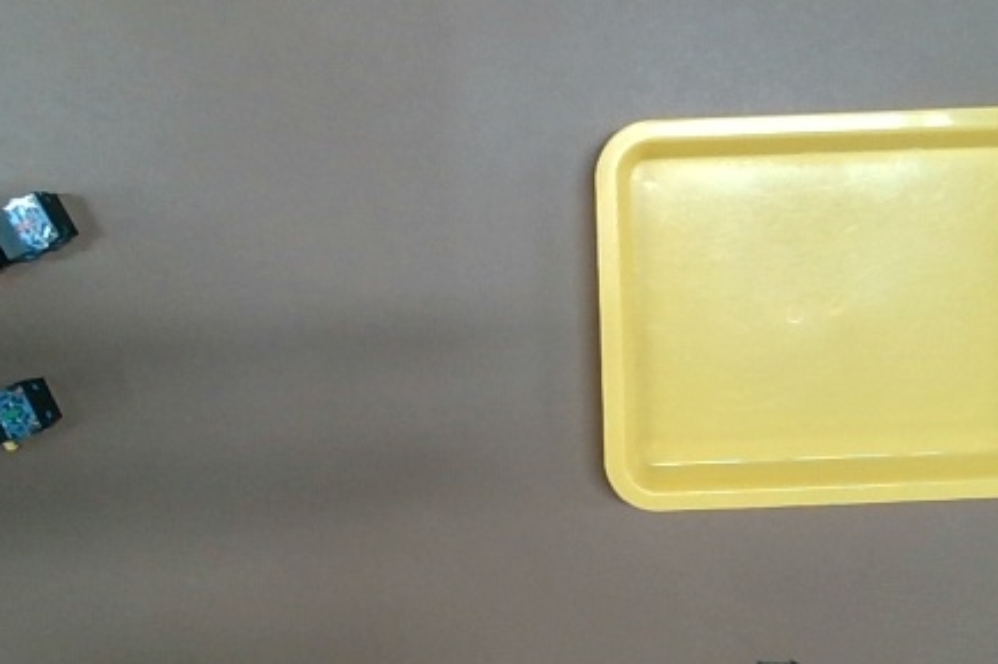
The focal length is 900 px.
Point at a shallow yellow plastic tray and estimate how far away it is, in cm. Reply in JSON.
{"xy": [849, 300], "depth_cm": 62.0}
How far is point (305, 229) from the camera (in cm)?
61.3
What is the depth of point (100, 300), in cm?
62.3
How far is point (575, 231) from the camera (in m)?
0.612
